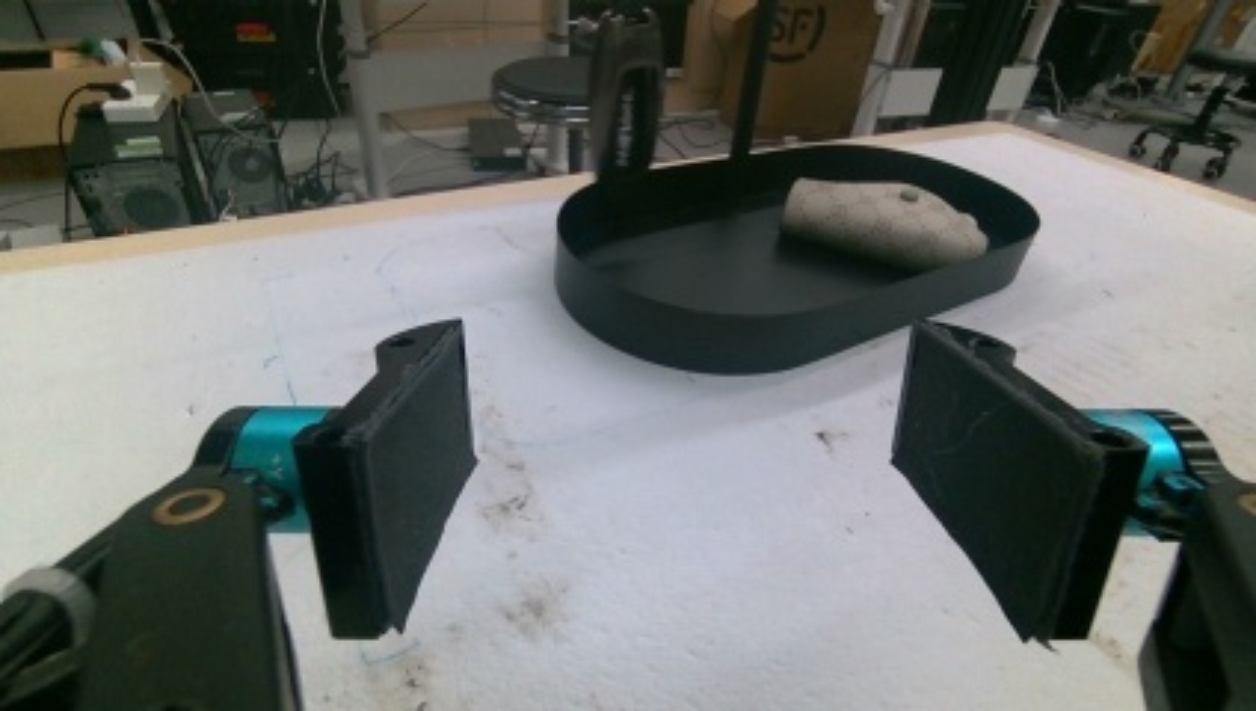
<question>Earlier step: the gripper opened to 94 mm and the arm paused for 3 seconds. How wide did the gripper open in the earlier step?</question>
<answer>The gripper opened to 94 mm.</answer>
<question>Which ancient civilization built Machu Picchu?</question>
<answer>The Inca</answer>
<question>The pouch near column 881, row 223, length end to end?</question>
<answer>10 cm</answer>
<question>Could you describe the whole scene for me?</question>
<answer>A gripper with black jaws and teal joints is held over a white, slightly smudged work surface with a light wooden edge. A black oval tray with a beige item in it sits on the surface. Behind it is a cluttered room with a round stool, cardboard boxes, cables and computer equipment.</answer>
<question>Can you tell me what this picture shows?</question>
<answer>It shows a robot gripper's two black jaws open over a white tabletop, with a black tray holding a beige patterned item beyond them.</answer>
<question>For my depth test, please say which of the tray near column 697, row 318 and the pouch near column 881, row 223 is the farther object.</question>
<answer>the pouch</answer>
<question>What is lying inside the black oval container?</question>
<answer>A beige, patterned, soft-looking item with a small button-like dot is lying inside it.</answer>
